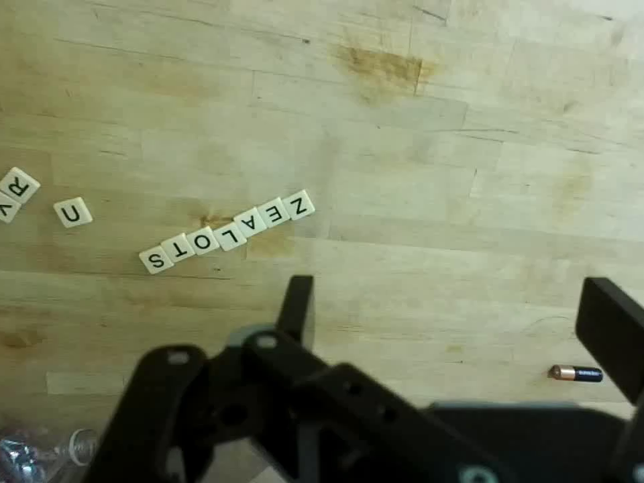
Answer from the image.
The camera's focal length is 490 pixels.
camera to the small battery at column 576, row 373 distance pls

18.3 in

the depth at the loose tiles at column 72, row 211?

13.7 in

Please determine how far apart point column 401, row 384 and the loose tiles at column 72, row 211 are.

12.2 in

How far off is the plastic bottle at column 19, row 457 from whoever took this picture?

15.7 in

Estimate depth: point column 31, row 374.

16.3 in

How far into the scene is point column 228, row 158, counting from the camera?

13.6 in

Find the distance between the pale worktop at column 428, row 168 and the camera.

14.3 in

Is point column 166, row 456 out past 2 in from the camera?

yep

